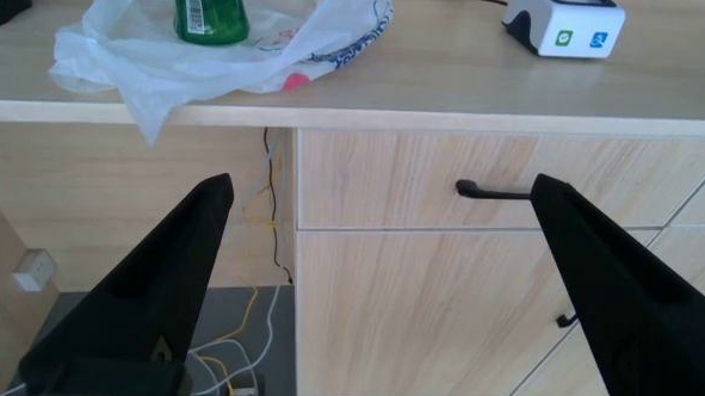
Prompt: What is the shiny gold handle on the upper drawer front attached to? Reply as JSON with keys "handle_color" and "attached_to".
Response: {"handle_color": "black, not gold", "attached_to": "the light wood-look upper drawer front"}

Prompt: Please report the distance between the lens and the drawers near <453, 206>. Roughly is fine.
Response: Somewhere near 41 cm.

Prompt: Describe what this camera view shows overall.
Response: Two black gripper fingers reach in from the sides in front of a light wood-look counter with cabinet fronts below it. A plastic bag with a green container and a small white device sit on the counter. On the left, an open space under the counter has loose cables hanging down to a dark floor.

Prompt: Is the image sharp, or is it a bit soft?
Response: It is a bit soft, with fine details such as small print hard to read.

